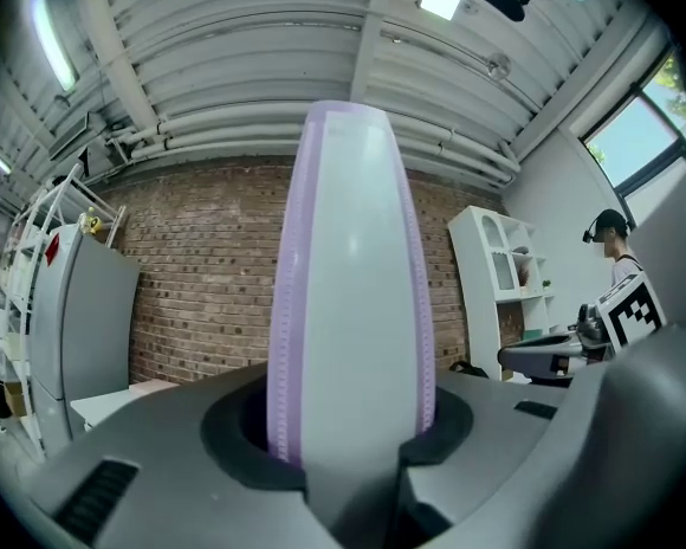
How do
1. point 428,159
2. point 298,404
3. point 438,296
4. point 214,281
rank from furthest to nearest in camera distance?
point 428,159 > point 438,296 > point 214,281 > point 298,404

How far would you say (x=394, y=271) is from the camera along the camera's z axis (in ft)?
0.22

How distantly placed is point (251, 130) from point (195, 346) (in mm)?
1512

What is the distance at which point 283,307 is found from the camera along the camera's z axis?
0.06 meters

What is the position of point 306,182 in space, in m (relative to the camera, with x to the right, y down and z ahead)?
(-0.016, -0.040, 0.072)

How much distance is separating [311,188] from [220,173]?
1688mm

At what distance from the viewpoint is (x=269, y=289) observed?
99.9 cm

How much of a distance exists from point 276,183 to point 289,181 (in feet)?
0.33

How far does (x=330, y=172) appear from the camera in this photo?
7.4 cm

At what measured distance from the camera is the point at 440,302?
1154 mm

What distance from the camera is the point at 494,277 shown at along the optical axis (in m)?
0.91

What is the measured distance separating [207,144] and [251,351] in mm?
1585

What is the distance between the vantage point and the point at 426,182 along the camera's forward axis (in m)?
1.49

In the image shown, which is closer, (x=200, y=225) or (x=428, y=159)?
(x=200, y=225)

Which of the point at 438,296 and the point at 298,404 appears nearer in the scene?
the point at 298,404

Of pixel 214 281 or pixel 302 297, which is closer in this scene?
pixel 302 297

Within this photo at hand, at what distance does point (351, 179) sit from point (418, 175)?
1841 mm

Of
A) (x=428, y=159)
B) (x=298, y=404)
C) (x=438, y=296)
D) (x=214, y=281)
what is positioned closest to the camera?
(x=298, y=404)

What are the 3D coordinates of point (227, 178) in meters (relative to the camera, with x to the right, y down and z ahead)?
(-0.926, -0.769, 1.173)

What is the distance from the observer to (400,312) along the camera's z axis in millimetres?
64

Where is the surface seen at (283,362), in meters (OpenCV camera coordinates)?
(-0.020, 0.030, 0.056)

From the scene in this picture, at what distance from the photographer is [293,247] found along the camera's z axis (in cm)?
6.5

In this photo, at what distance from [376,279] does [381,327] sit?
0.02m
